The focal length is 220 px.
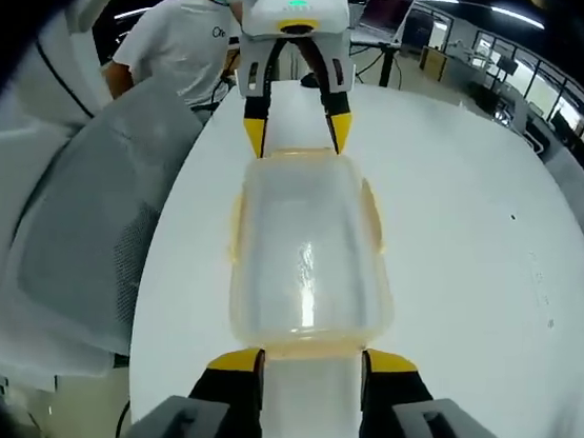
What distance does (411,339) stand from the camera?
172mm

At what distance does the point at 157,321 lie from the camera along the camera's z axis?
0.632 feet

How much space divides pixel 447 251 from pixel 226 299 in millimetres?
268

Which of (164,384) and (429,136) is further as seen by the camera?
(429,136)

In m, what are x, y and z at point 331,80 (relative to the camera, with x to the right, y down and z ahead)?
(0.034, -0.130, 0.174)

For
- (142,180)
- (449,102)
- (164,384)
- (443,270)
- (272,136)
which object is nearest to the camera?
(164,384)

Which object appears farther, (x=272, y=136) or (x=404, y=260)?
(x=272, y=136)

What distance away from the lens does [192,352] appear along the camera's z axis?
175 mm

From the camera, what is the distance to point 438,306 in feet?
0.619

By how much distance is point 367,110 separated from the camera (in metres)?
0.439

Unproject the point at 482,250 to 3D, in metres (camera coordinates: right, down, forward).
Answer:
(0.267, 0.036, 0.224)

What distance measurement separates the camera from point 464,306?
18.3 cm

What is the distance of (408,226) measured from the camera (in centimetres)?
25.1

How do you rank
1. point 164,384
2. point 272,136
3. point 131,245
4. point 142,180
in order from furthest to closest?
point 272,136, point 142,180, point 131,245, point 164,384

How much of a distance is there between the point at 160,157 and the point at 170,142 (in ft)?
0.132

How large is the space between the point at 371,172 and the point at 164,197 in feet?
1.083

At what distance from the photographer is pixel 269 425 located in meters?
0.132

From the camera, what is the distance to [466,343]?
0.157 metres

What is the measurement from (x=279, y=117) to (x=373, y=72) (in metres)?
3.144

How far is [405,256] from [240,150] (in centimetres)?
29.5

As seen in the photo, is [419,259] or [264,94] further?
[419,259]

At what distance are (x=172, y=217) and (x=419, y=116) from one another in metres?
0.565

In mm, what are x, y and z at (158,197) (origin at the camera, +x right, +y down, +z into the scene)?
(-218, -40, 313)
